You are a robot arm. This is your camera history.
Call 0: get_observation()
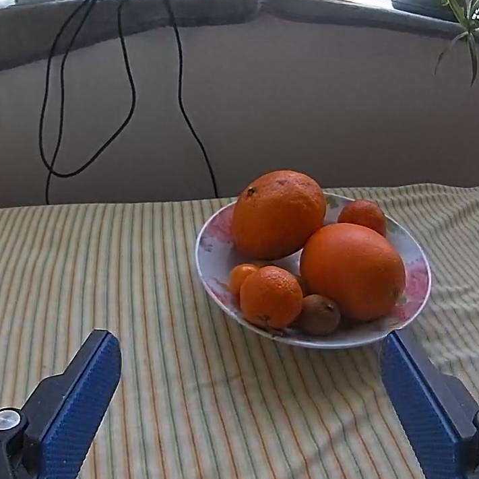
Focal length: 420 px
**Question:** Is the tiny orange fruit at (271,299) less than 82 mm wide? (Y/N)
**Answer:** Y

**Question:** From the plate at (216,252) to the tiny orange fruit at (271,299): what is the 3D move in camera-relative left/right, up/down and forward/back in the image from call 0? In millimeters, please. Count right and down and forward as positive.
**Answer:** [+38, +21, -73]

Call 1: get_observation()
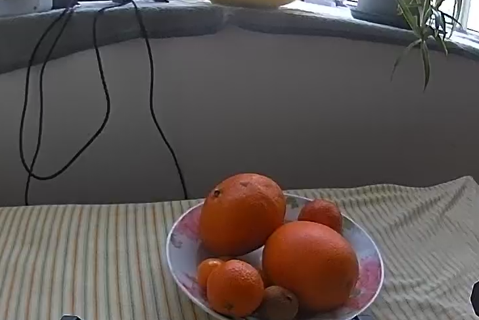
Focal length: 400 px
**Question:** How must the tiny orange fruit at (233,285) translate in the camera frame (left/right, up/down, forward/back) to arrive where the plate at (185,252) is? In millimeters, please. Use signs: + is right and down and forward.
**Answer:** [-35, -14, +73]

